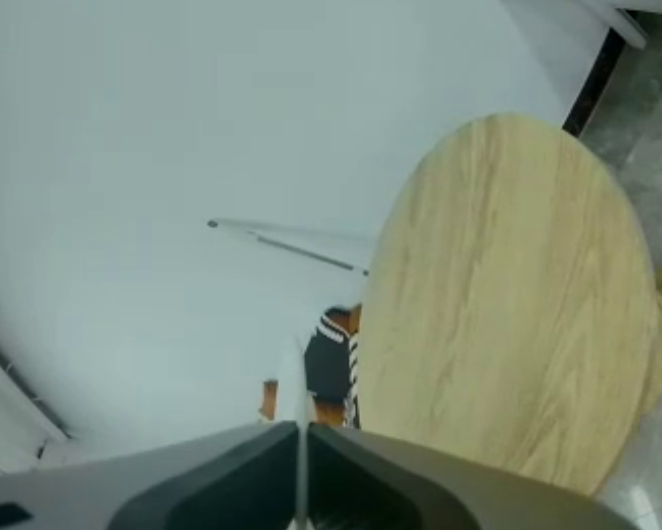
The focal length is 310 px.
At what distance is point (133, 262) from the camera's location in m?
1.050

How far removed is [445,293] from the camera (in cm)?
40.1

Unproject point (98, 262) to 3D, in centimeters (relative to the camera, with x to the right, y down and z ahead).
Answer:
(-92.0, -1.4, 103.4)

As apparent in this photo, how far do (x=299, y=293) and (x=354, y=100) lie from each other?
748 millimetres

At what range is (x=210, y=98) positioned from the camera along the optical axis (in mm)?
721

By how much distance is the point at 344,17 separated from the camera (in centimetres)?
62.1

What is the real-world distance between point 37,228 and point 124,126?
61.9 cm

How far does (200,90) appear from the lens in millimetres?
702

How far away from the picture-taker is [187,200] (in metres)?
0.909

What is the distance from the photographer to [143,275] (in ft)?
3.583

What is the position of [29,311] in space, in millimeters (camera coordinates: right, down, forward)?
(-1568, 232, 1179)

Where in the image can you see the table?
(518, 293)

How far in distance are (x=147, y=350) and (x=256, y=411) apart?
0.885 metres

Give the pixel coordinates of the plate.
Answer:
[295, 370]

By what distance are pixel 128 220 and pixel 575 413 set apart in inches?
46.63

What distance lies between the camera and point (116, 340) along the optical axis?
1351 mm

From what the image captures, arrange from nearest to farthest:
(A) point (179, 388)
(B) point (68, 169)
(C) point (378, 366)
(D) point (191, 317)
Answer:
(C) point (378, 366) → (B) point (68, 169) → (D) point (191, 317) → (A) point (179, 388)

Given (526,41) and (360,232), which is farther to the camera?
(360,232)

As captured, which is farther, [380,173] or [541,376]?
[380,173]
